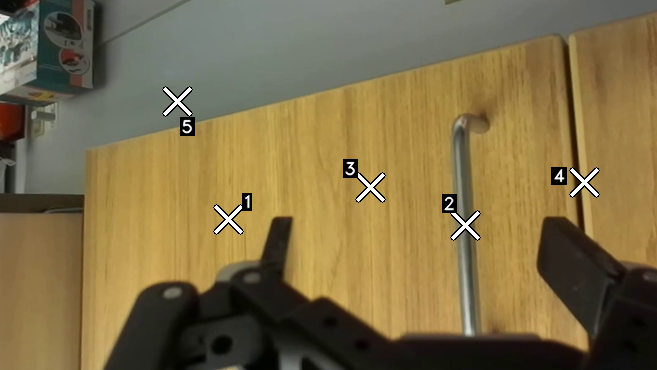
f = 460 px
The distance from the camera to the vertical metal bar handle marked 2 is 20.1 cm.
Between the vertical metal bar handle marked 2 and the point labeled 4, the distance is 5.5 cm.
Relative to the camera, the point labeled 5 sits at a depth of 101.6 cm.
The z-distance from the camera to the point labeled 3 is 26.6 cm.
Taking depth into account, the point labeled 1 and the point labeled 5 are 75.6 cm apart.
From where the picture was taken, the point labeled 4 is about 20.0 cm away.
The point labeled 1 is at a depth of 34.1 cm.
